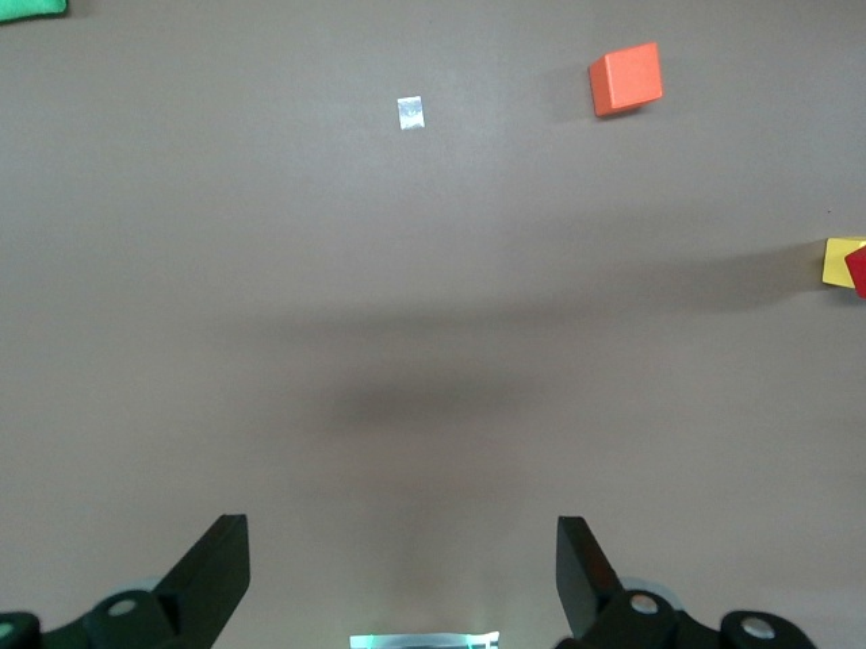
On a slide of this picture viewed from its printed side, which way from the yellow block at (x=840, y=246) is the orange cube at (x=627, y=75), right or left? left
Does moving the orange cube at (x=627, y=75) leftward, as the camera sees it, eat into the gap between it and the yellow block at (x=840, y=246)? no
